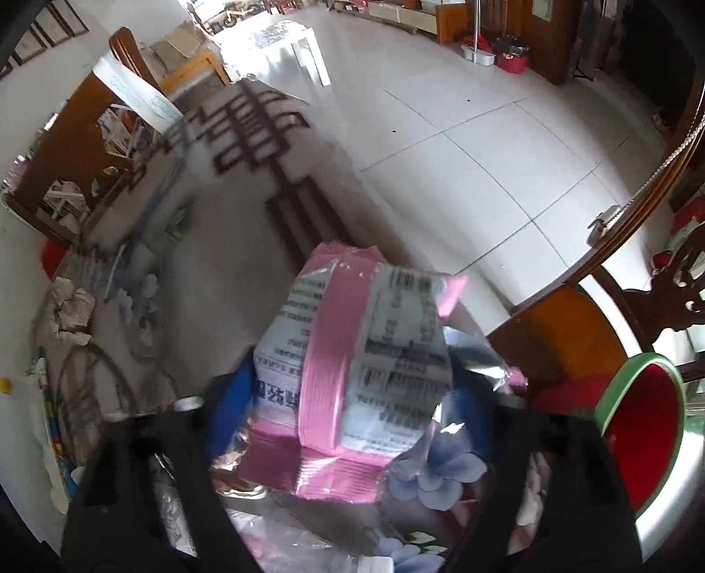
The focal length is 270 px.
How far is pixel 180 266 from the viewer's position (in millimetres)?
203

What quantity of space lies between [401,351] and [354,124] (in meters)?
1.416

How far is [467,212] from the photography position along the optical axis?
95.8cm

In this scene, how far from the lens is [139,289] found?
0.210 meters

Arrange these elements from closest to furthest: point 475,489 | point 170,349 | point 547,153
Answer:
point 475,489
point 170,349
point 547,153

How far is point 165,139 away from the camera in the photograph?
0.296m

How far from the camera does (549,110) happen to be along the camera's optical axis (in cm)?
104.0

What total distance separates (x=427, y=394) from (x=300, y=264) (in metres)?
0.123

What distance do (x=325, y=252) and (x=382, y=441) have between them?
0.074 m

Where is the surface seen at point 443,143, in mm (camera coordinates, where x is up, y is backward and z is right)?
(608, -1088, 426)

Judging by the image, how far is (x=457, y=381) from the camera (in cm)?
7.9

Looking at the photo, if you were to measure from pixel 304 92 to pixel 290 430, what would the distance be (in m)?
1.892

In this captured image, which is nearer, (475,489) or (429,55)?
(475,489)

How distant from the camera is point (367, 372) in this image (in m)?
0.080

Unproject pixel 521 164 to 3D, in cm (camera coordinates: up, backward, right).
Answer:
(50.9, -97.5, 77.4)

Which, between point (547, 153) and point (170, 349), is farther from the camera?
point (547, 153)

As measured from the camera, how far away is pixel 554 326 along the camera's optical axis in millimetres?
372
